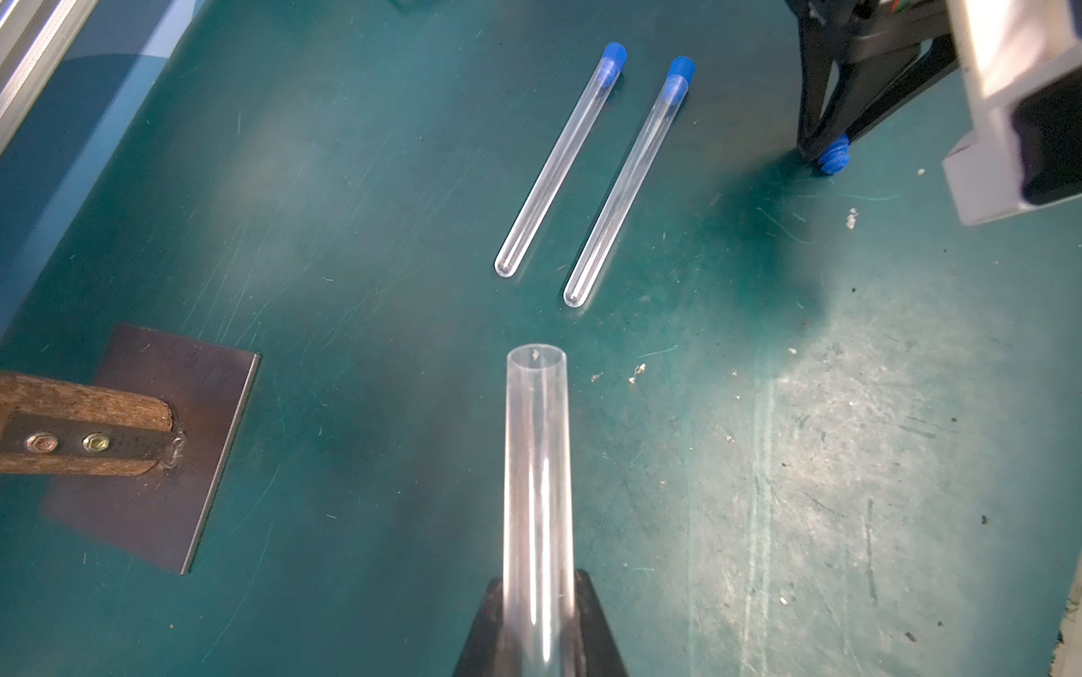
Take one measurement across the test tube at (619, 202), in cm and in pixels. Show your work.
True span: about 16.2 cm
Endpoints: (570, 306), (688, 58)
Apparent span = sqrt((688 - 570)^2 + (306 - 58)^2) = 275 px
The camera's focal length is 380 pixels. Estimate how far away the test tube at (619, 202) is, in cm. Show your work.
Depth = focal length * true span / apparent span = 380 * 16.2 / 275 = 22.4 cm
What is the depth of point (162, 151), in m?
0.323
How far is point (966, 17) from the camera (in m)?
0.116
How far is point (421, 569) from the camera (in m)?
0.213
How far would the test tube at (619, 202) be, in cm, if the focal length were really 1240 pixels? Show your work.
Depth = focal length * true span / apparent span = 1240 * 16.2 / 275 = 73.0 cm
